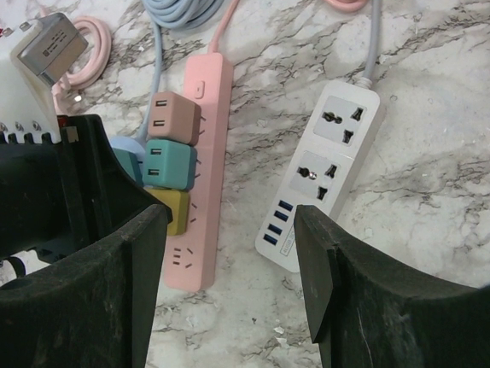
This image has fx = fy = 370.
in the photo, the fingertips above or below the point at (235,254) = Above.
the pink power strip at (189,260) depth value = 0.345 metres.
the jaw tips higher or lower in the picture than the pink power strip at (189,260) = Higher.
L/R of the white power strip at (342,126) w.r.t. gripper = Right.
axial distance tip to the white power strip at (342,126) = 0.132 metres.
